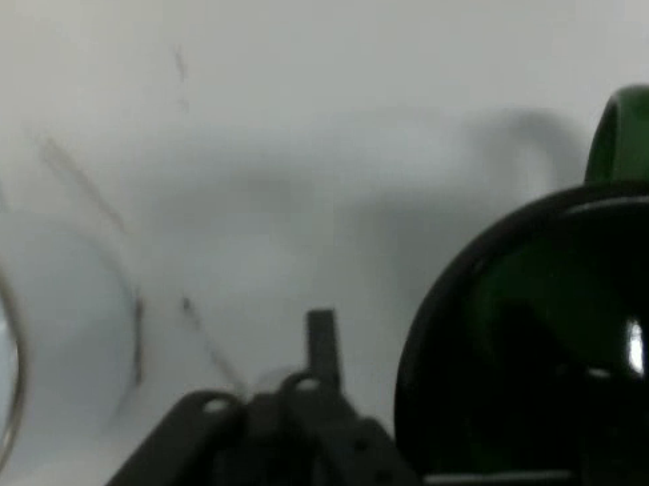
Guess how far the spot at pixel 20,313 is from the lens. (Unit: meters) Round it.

about 0.19 m

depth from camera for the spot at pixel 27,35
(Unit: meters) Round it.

about 0.28 m

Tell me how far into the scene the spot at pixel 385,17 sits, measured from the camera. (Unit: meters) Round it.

about 0.26 m

